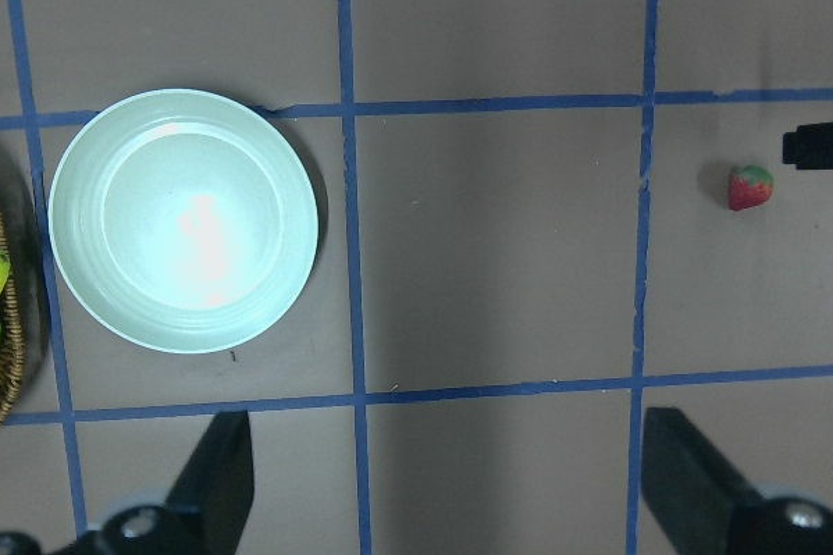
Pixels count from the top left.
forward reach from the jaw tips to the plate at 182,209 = 34.4 cm
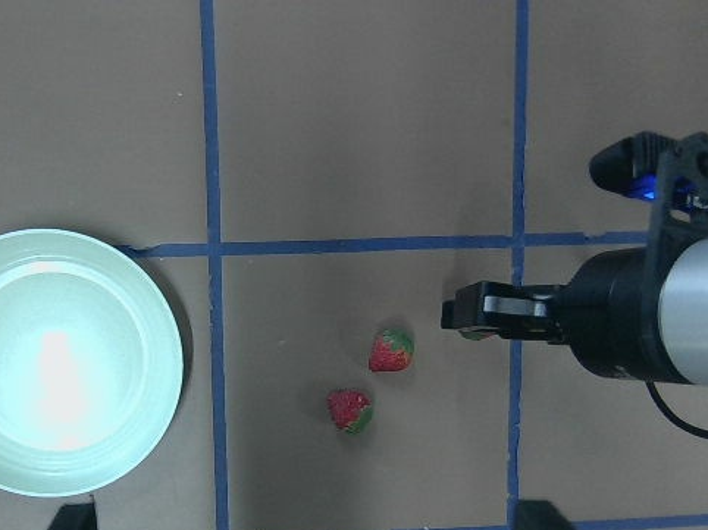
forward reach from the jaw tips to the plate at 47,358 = 35.3 cm
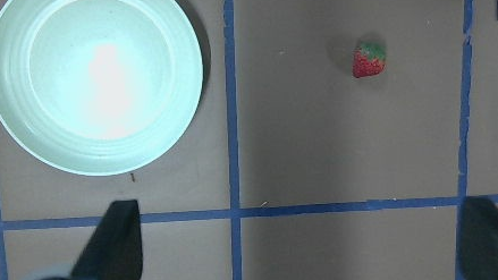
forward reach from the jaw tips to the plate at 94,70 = 34.4 cm
